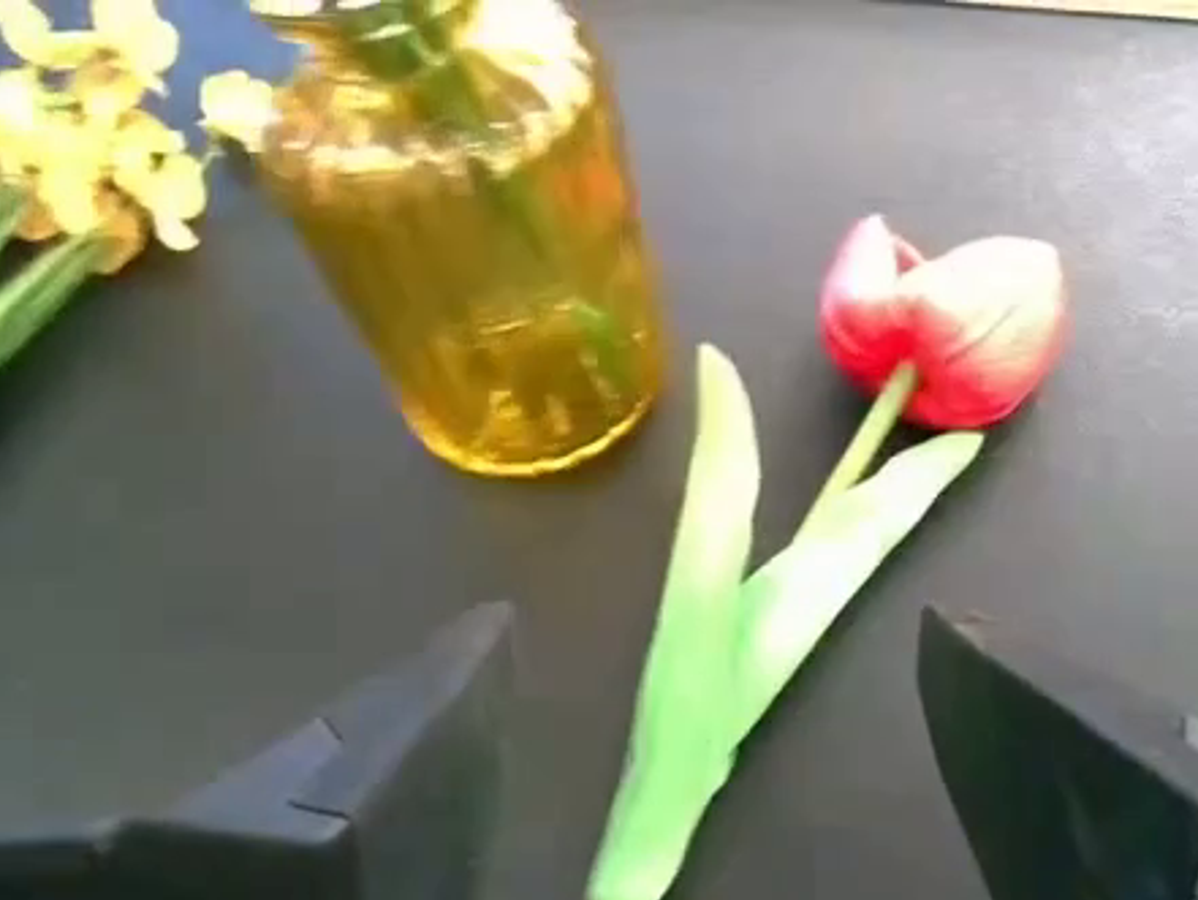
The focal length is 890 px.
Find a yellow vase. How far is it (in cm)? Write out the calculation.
Pixel: (476, 240)
Endpoints: (334, 289), (608, 103)
Apparent size = √((608 − 334)² + (289 − 103)²) = 331 px
True size ≈ 5.7 cm
Distance from the camera = focal length × true size ÷ apparent size = 890 × 5.7 ÷ 331 = 15.3 cm
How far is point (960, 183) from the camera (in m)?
0.224
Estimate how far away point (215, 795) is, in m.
0.063
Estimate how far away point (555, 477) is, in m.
0.192
